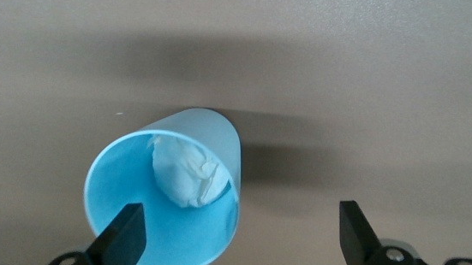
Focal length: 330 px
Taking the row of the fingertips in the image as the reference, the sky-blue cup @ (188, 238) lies below it.
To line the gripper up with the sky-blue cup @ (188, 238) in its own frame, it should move 3 centimetres left and 3 centimetres down.
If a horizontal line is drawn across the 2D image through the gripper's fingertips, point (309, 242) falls below it.
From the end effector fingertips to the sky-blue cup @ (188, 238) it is 5 centimetres.
